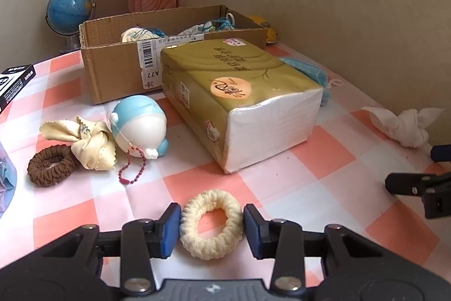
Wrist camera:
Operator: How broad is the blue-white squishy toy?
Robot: 4cm
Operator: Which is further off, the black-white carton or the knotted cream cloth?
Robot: the black-white carton
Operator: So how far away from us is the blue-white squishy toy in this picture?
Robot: 19cm
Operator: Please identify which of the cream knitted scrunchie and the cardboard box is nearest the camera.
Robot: the cream knitted scrunchie
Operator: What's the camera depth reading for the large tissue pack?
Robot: 17cm
